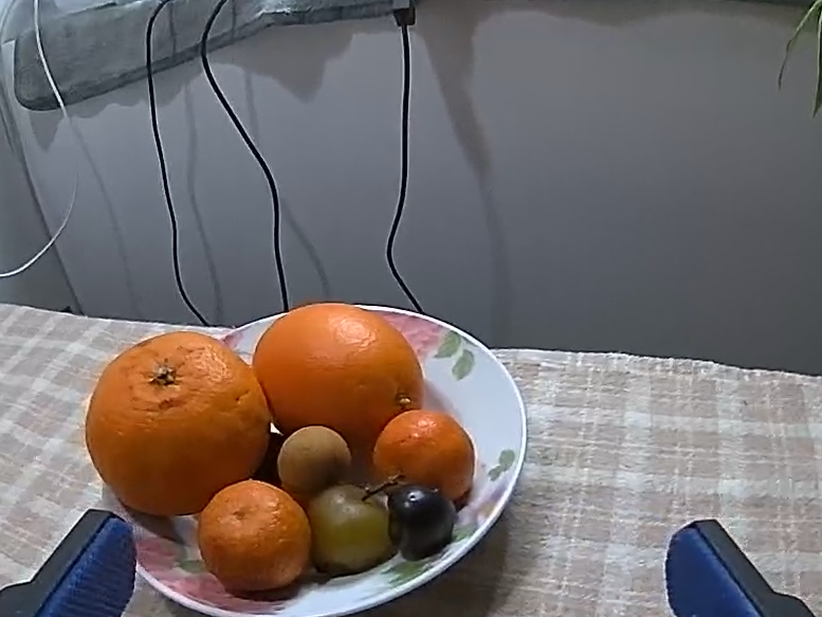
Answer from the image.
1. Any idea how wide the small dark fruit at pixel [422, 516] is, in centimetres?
2.2 cm
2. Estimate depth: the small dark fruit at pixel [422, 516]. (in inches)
8.3 in from the camera.
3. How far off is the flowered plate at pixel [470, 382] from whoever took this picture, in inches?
11.4 in from the camera.
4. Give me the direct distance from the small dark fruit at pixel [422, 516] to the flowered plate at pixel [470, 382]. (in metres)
0.092 m
